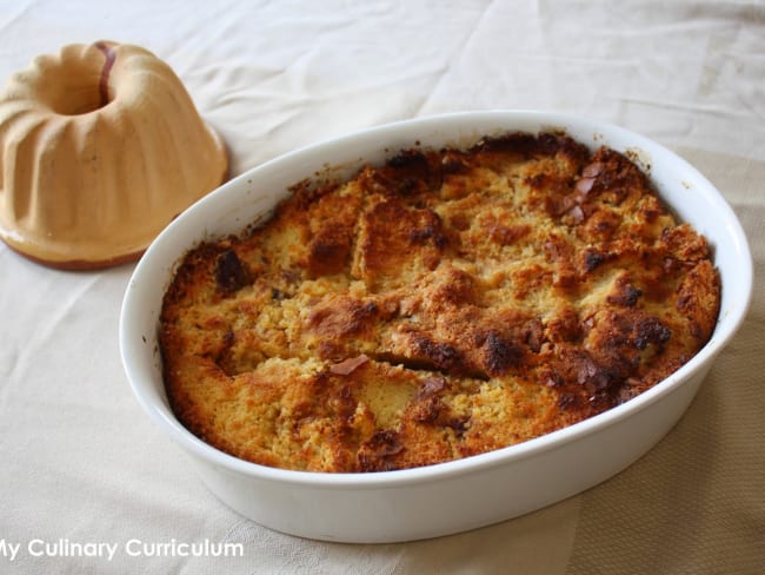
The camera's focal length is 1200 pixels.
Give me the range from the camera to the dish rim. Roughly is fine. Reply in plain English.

Its depth is about 49 cm.

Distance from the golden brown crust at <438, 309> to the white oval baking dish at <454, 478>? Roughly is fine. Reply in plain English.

About 10 cm.

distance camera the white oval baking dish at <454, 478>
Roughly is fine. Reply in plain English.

Roughly 50 cm from the viewpoint.

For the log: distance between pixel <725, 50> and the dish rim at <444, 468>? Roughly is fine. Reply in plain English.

About 47 cm apart.

